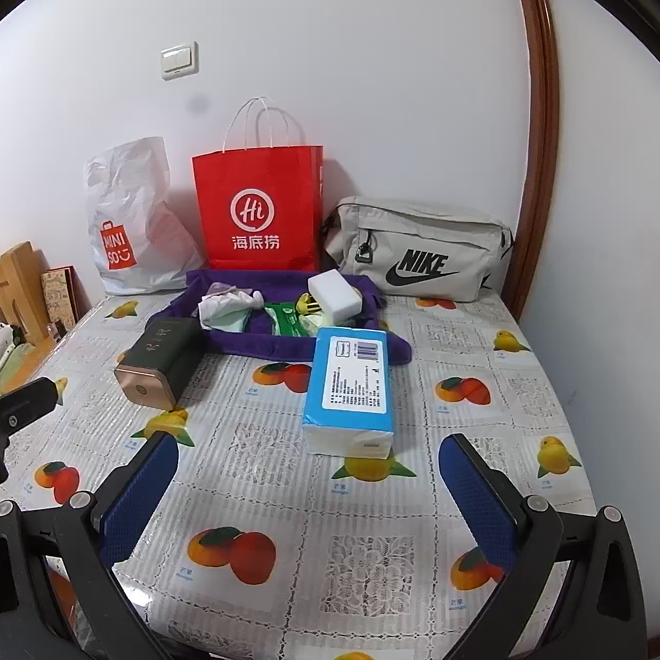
Q1. Quick one: is the white sponge block at (x=337, y=299) under 3 centimetres wide? Write 1 for yes and 0 for no.
A1. 0

Q2. What's the grasp width for the blue tissue pack at (x=349, y=411)?
A2. 8.6 centimetres

Q3. How far is the purple cloth tray at (x=278, y=285) from me, looking through this camera?
A3. 59.8 centimetres

